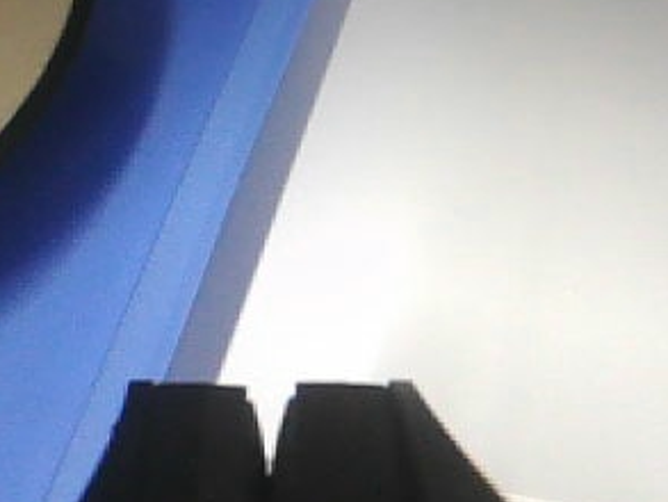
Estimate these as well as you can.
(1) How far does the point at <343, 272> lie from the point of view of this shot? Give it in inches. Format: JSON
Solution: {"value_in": 11.8}
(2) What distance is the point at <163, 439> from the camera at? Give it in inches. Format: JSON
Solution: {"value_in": 3.8}
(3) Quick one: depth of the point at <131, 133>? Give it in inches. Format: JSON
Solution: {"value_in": 12.8}
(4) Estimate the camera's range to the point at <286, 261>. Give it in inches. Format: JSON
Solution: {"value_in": 11.9}
